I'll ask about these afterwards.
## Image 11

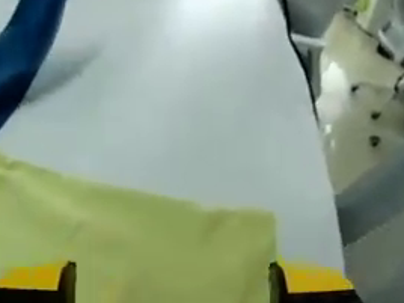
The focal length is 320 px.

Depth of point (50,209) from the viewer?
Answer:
20.2 cm.
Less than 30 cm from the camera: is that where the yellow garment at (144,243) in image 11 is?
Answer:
Yes.
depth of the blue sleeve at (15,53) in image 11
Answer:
24.7 cm.
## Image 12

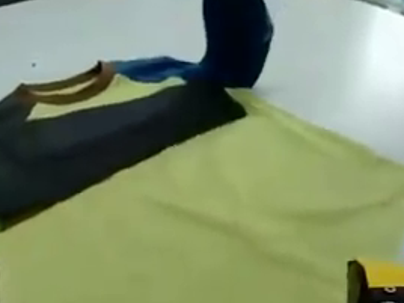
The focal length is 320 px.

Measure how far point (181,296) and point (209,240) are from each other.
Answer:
5.1 cm.
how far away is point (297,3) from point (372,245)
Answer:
111.2 cm.
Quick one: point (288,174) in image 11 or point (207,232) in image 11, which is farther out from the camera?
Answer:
Point (288,174) in image 11.
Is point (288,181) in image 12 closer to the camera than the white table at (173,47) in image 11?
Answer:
Yes.
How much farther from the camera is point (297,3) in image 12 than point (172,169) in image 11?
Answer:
85.4 cm.
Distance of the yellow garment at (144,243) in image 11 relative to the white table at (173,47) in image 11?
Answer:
30.0 cm.
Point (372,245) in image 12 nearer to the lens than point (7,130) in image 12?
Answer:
Yes.
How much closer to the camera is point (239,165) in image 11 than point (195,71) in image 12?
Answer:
16.0 cm.
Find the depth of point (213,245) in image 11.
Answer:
21.2 cm.
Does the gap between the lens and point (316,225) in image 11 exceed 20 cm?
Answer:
Yes.
